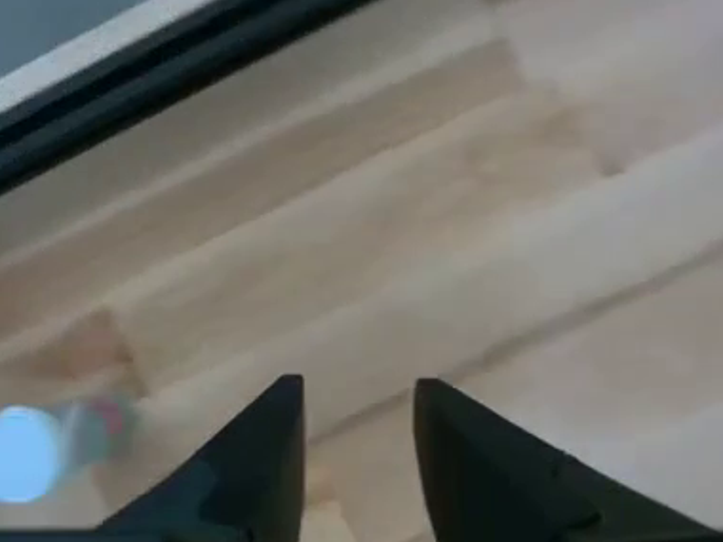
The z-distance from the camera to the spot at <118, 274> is 248mm.
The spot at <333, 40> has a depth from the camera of 254mm.
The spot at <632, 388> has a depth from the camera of 241mm.
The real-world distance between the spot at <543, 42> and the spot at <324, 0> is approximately 88mm.
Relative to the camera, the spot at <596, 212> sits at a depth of 247mm.
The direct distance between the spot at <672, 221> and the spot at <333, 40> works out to 150mm.
